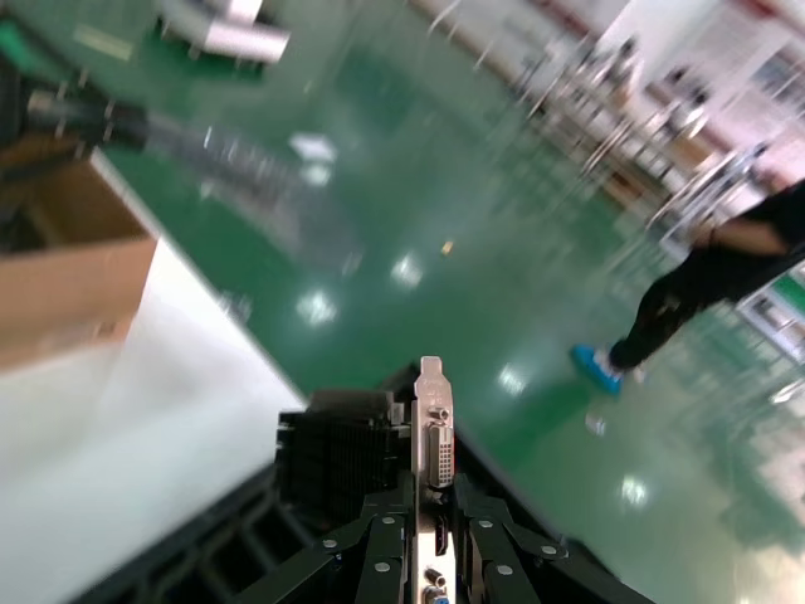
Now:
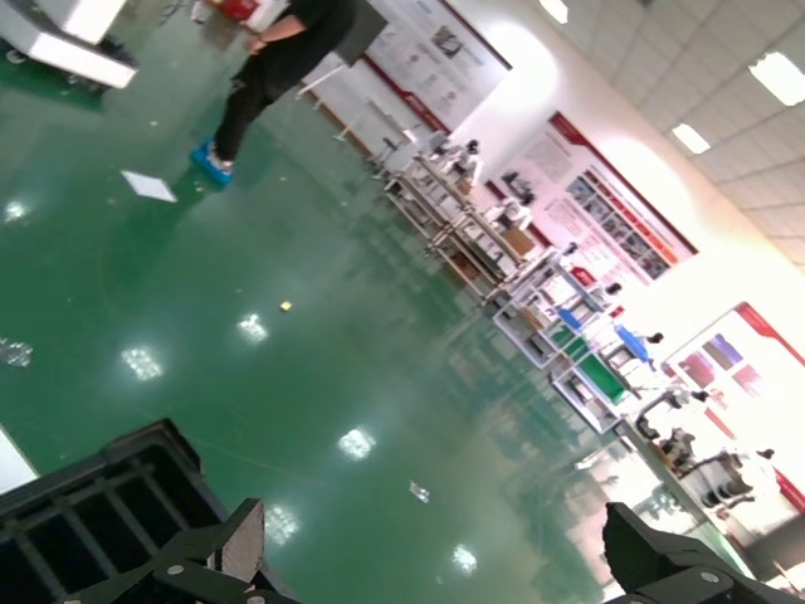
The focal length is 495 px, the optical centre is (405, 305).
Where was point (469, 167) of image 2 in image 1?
[624, 74]
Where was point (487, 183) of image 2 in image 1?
[646, 88]
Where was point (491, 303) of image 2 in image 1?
[656, 226]
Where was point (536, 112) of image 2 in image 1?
out of view
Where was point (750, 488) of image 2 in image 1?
out of view
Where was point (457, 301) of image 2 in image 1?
[617, 226]
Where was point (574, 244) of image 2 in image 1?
[762, 146]
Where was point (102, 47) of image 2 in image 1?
[260, 21]
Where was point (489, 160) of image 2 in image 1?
[648, 60]
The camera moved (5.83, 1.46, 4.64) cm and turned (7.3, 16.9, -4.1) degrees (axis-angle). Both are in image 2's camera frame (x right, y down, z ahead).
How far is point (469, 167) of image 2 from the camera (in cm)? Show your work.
Match in image 1: (624, 74)
Lens distortion: small
Corrected for the turn = (624, 74) rotated by (-7.3, -16.9, 4.1) degrees = (471, 171)
Shift in y = 171 − 167 = 4 px, too small to triangulate
Depth ≈ 651.8 cm
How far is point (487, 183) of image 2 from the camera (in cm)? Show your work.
Match in image 1: (646, 88)
Lens distortion: small
Corrected for the turn = (646, 88) rotated by (-7.3, -16.9, 4.1) degrees = (488, 186)
Shift in y = 186 − 183 = 3 px, too small to triangulate
Depth ≈ 674.0 cm
